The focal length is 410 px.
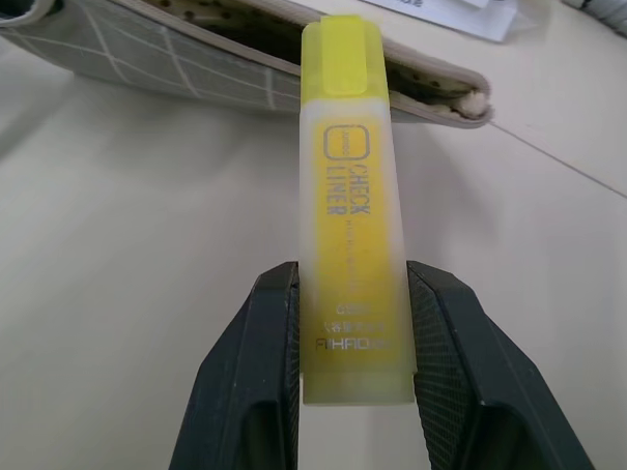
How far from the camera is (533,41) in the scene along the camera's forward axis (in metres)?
0.356

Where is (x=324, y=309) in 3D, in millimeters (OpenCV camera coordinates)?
(2, 15, 85)

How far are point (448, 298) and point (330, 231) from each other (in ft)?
0.101

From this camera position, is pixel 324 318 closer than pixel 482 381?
No

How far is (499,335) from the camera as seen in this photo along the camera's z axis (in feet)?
0.217

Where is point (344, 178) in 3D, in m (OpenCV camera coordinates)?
(0.008, -0.014, 0.100)

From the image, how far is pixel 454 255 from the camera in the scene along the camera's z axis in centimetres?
20.4

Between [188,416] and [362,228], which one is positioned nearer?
[188,416]

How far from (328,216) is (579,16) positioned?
17.81 inches

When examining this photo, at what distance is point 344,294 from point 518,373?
0.036 meters

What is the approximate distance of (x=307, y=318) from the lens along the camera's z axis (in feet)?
0.280

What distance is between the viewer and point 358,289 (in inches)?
3.40

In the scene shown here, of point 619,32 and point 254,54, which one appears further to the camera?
point 619,32

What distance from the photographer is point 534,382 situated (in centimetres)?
6.0

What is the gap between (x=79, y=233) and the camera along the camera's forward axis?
173 mm

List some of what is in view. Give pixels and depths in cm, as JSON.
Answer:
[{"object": "stubby translucent yellow highlighter", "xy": [350, 208], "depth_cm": 9.5}]

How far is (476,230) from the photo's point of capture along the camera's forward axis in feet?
0.710

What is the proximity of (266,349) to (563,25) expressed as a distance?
1.491 feet
